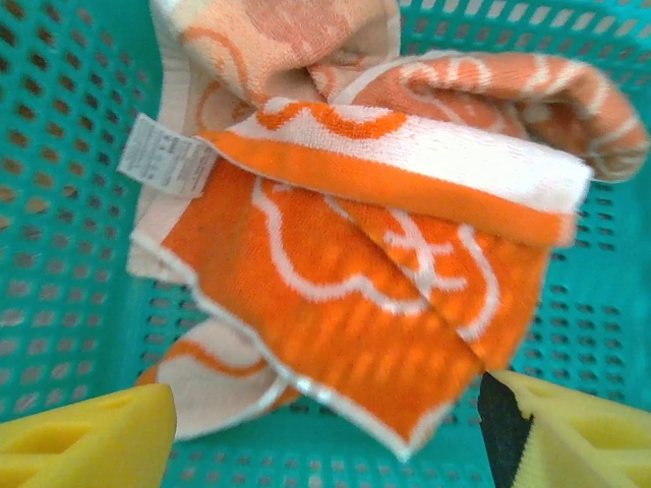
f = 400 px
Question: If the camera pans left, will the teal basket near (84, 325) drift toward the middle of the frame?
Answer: yes

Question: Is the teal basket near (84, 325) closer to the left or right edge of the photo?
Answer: left

